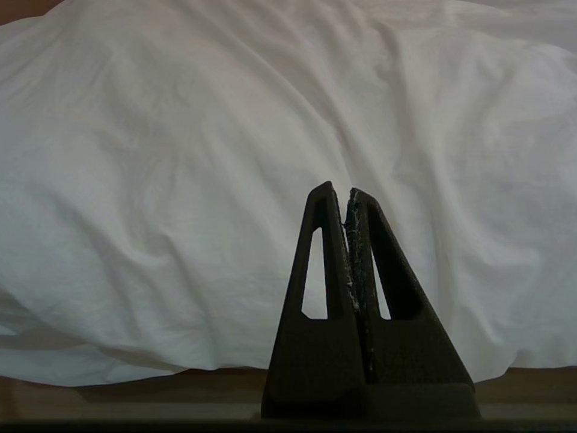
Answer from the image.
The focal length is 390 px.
- depth of the spot at [470, 61]
- approximately 43 cm
- What distance is the spot at [262, 32] from the camera at?
- approximately 58 cm
- How far off is the spot at [560, 113] from whoever took this picture?
- approximately 37 cm
- Find the distance between the spot at [120, 244] and the camera.
- approximately 38 cm
- Is the camera more than 60 cm away from the spot at [252, 271]?
- no
- Any idea how far the spot at [205, 216] is from the spot at [537, 196]?
- approximately 30 cm
- Please report the distance between the lens and the spot at [205, 216].
- approximately 36 cm
